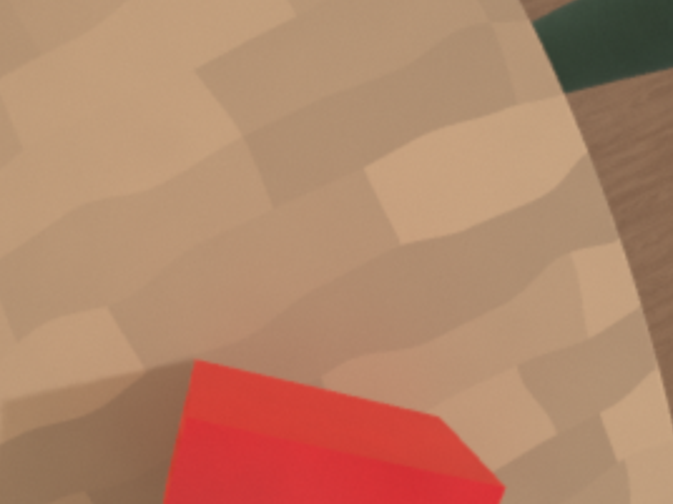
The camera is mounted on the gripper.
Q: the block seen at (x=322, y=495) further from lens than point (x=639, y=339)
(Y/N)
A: N
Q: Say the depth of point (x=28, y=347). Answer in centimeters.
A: Somewhere near 15.3 centimeters.
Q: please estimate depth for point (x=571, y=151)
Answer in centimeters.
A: Looks like 17.0 centimeters.
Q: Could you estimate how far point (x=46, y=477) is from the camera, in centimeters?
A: Approximately 15.5 centimeters.
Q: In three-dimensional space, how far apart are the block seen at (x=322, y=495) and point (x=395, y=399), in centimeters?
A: The distance is about 5.1 centimeters.
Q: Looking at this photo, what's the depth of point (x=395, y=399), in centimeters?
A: I'd estimate 16.8 centimeters.
